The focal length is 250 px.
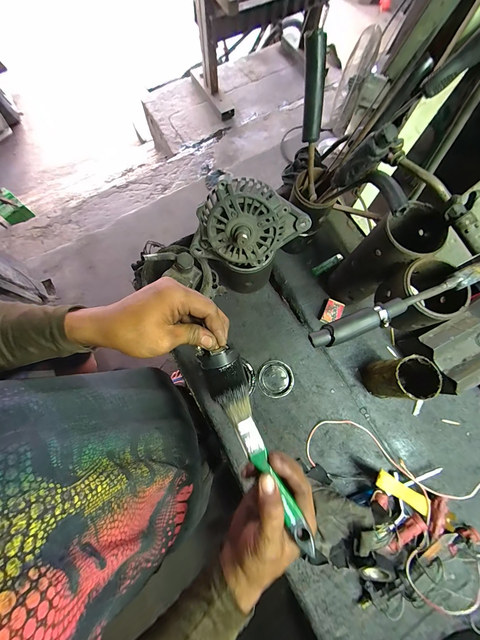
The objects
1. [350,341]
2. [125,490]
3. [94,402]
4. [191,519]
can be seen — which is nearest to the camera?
[125,490]

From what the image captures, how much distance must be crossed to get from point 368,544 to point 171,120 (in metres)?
2.896

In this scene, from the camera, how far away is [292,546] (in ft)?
0.835

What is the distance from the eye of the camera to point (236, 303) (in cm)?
57.9

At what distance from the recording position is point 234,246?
41.2 cm

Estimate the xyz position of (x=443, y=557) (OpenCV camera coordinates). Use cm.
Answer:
(34.7, 40.5, 42.5)

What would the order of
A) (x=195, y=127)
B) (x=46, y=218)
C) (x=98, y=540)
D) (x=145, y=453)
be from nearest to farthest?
(x=98, y=540) < (x=145, y=453) < (x=46, y=218) < (x=195, y=127)

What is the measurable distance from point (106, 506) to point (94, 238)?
1.708 metres

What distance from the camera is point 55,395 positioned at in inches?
9.83

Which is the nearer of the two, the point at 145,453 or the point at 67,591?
the point at 67,591

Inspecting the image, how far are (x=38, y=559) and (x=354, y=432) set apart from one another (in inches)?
19.83

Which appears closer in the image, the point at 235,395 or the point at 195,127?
the point at 235,395

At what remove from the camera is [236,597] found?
253 millimetres

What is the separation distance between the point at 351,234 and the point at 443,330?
290mm

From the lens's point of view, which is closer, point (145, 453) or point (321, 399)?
point (145, 453)

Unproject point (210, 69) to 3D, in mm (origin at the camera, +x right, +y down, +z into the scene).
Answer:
(-234, -1966, 1955)

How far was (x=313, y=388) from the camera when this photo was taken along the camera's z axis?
525 mm

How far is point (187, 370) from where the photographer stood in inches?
21.26

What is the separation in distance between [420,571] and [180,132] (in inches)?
112.86

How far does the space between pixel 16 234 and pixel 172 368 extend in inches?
66.27

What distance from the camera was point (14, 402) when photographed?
20.8 centimetres

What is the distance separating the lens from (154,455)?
34.0cm

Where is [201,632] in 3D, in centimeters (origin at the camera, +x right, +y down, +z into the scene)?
(-3.8, 31.0, 24.7)
